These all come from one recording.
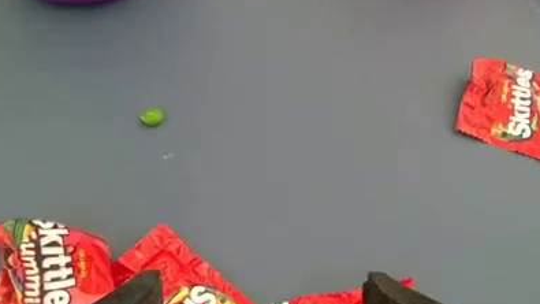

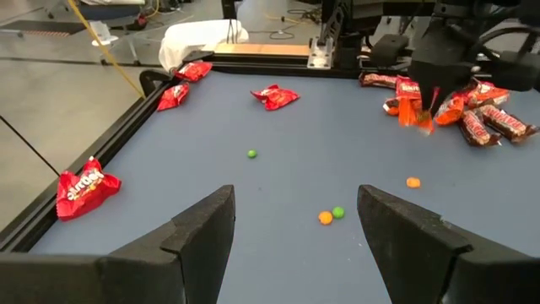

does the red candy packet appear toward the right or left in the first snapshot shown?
right
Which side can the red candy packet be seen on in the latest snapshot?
left
